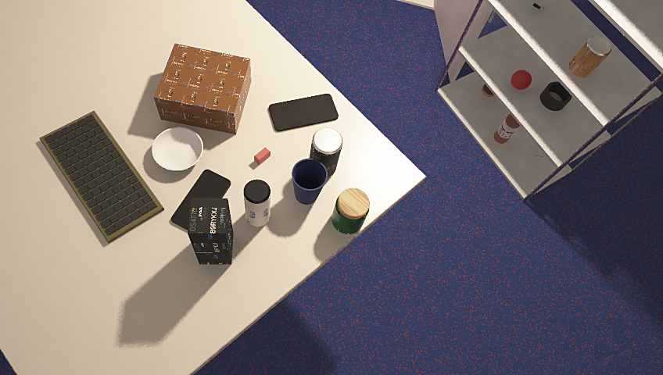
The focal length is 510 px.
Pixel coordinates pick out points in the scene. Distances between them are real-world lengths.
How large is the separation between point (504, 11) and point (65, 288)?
58.86 inches

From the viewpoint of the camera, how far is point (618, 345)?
1.786 meters

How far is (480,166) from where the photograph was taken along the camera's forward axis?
2.039 m

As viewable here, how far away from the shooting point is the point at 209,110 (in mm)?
1134

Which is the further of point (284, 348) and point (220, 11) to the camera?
point (284, 348)

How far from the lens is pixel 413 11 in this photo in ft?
7.742

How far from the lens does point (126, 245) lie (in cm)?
106.5

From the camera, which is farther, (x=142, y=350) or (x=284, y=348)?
(x=284, y=348)

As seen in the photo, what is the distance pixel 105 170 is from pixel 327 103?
1.744 feet

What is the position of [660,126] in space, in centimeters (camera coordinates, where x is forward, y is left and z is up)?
(223.3, -143.1, 26.4)

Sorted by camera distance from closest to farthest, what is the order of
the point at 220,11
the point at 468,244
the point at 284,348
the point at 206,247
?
the point at 206,247 → the point at 220,11 → the point at 284,348 → the point at 468,244

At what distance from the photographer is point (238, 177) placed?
1162 millimetres

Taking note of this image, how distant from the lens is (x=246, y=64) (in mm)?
1190

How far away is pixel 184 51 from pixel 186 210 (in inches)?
14.76

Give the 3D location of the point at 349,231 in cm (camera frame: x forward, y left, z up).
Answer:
(111.2, -4.0, -9.6)

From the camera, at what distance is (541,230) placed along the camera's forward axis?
6.387 ft

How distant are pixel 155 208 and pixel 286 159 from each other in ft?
1.013
